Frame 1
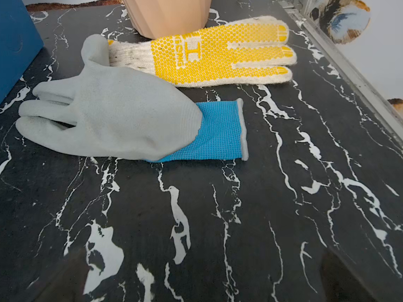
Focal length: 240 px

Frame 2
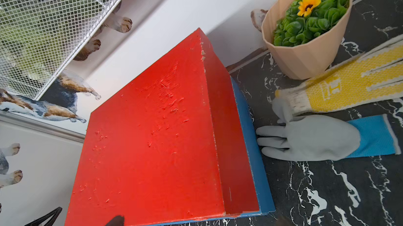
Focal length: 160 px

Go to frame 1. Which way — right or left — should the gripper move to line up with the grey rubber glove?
left
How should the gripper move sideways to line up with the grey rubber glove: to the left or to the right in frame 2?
right
